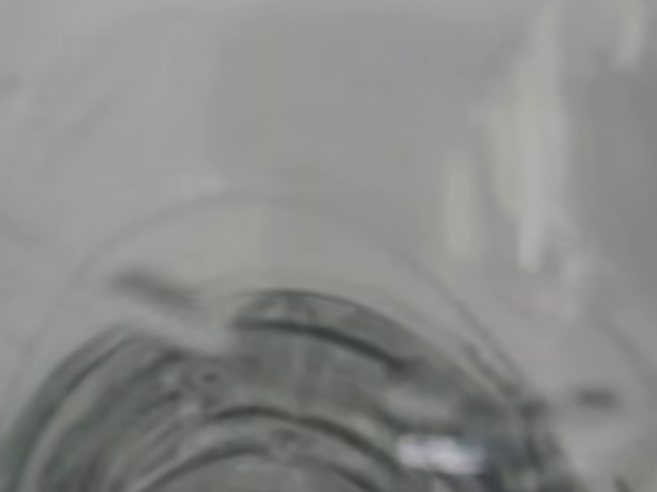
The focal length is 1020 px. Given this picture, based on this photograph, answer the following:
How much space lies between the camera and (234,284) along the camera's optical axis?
0.249 m

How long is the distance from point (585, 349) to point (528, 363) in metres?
0.016

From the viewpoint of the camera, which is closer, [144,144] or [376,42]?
[144,144]

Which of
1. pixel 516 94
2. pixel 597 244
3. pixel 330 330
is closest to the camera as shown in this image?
pixel 330 330

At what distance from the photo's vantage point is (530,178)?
0.306 metres

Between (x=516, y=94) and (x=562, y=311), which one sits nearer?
(x=562, y=311)

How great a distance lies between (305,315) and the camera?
24.4 centimetres

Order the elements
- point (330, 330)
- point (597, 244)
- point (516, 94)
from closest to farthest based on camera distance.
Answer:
1. point (330, 330)
2. point (597, 244)
3. point (516, 94)

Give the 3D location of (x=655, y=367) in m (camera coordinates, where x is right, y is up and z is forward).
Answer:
(0.078, -0.029, 0.253)

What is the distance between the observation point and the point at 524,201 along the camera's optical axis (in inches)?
11.72

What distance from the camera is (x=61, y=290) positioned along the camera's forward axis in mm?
246

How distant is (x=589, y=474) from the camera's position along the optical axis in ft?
0.740

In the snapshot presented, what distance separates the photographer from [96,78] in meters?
0.317

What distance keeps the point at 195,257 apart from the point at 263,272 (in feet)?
0.058

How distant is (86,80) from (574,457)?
0.605 feet

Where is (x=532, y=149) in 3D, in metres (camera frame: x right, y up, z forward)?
(0.062, 0.030, 0.317)

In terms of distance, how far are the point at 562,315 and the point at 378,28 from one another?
14.2 centimetres

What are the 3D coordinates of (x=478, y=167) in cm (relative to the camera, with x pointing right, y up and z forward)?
(4.4, 2.3, 30.7)

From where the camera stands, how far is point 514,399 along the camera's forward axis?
0.782ft

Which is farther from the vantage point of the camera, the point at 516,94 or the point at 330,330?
the point at 516,94

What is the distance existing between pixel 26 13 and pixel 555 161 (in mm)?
184

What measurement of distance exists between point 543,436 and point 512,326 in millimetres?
34

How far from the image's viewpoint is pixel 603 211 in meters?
0.298
